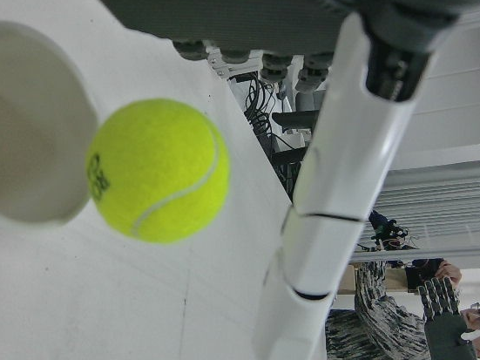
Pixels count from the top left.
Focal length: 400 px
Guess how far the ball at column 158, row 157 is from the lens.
~15.1 cm
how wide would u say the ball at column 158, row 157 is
~5.8 cm
